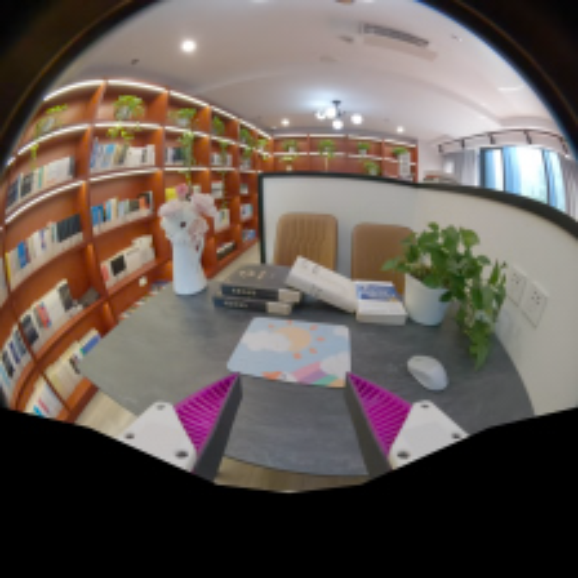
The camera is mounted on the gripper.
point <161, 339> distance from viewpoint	19.9 in
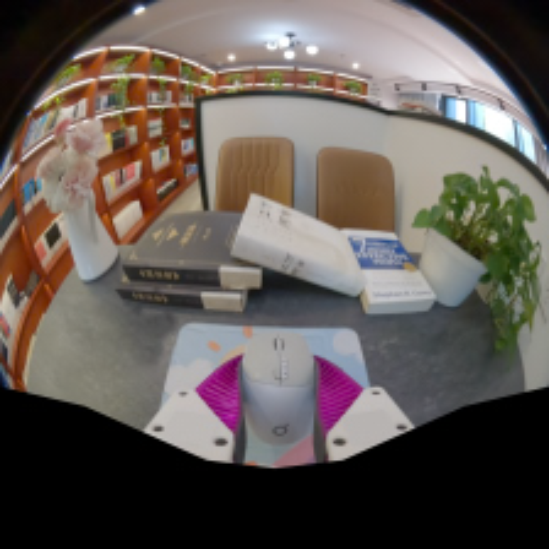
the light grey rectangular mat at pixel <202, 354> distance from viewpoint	10.1 in
